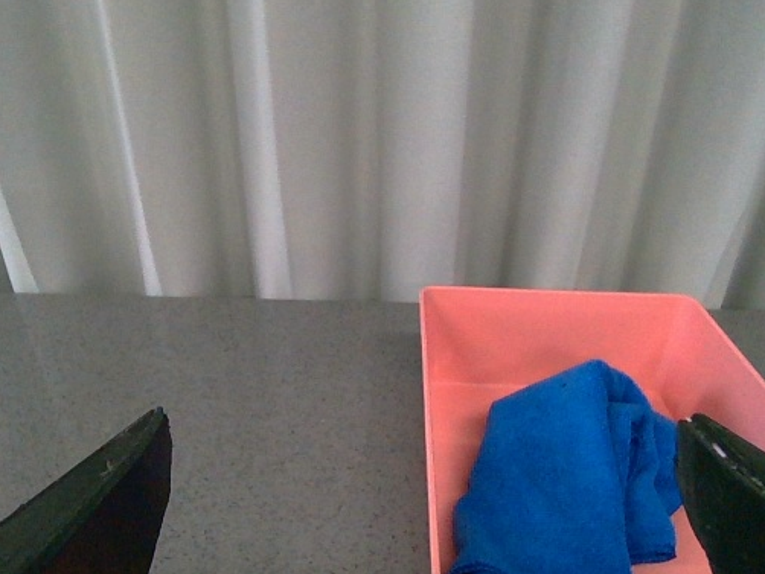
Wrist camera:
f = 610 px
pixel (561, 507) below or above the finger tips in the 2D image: Below.
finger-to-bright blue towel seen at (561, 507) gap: 0.334m.
